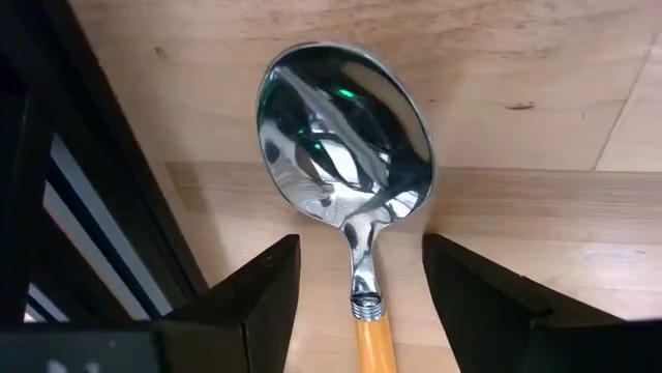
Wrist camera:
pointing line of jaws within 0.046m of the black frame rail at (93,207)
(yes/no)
no

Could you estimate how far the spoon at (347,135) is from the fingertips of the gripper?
0.04m

